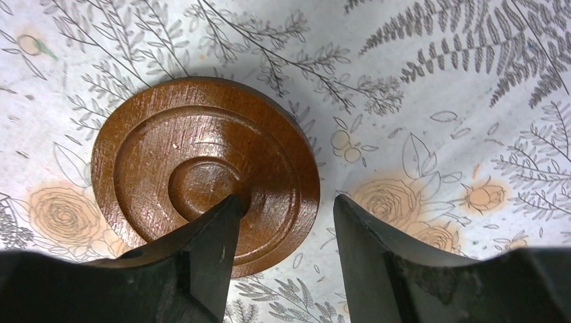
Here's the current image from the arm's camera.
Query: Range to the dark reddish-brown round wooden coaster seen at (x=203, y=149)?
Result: ~133 mm
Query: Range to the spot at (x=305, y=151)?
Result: ~132 mm
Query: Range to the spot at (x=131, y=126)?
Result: ~128 mm
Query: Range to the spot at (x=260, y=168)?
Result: ~136 mm
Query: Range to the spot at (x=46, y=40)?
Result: ~121 mm
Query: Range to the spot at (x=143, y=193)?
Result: ~143 mm
